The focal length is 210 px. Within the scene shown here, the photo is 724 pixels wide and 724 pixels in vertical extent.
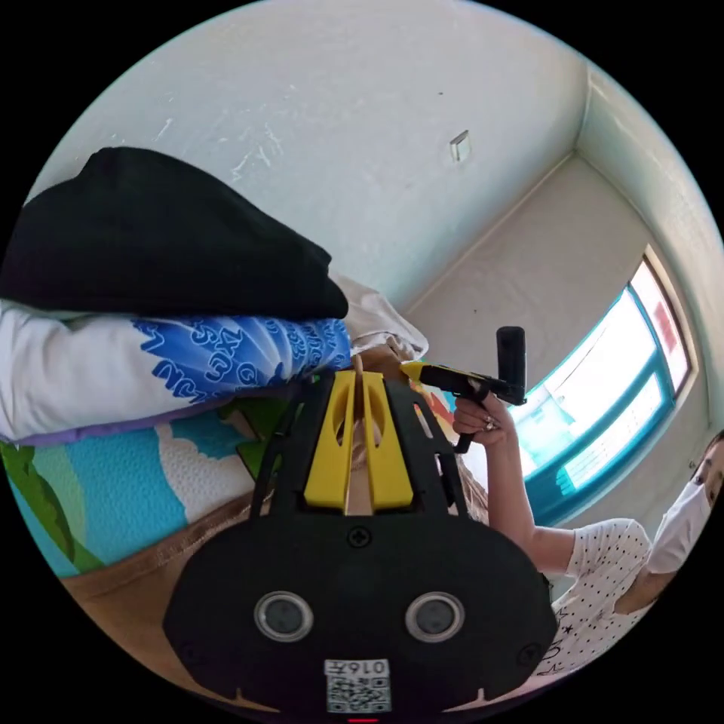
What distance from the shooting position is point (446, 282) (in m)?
1.558

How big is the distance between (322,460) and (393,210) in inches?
32.81

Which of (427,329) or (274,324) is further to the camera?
(427,329)

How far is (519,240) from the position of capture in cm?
123.7

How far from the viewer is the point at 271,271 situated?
6.40 inches

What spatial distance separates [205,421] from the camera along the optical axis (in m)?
0.182

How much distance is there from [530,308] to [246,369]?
187.9 cm

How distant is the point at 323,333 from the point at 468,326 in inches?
63.83

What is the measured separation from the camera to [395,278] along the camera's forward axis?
3.629 ft

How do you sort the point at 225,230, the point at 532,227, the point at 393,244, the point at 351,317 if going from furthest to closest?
1. the point at 532,227
2. the point at 393,244
3. the point at 351,317
4. the point at 225,230

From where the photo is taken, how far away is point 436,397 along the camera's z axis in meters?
0.677

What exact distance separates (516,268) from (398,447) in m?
1.889

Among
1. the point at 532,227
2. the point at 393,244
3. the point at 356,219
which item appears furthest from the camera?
the point at 532,227

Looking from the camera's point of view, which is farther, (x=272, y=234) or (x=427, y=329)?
(x=427, y=329)

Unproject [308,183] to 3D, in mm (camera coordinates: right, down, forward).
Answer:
(-133, -447, 389)

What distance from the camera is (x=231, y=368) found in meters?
0.135

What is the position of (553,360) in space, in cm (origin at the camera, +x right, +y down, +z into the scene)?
(152.0, -5.8, 130.0)

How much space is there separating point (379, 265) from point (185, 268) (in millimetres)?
912

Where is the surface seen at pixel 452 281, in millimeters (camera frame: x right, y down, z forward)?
(709, -692, 1539)

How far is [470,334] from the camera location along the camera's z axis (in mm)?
1559

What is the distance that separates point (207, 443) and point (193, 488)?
49mm

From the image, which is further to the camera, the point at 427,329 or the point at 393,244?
the point at 427,329

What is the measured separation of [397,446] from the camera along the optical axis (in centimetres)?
7.8
